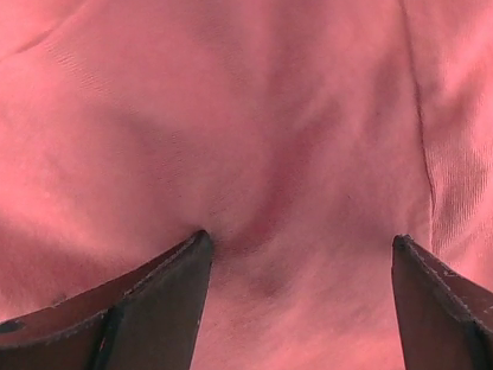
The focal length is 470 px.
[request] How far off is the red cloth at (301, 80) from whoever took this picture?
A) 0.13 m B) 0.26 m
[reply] A) 0.13 m
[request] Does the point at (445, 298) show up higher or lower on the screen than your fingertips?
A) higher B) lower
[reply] B) lower
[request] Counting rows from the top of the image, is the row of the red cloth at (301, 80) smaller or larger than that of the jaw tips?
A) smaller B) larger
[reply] A) smaller
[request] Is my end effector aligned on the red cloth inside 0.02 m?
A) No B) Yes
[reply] A) No
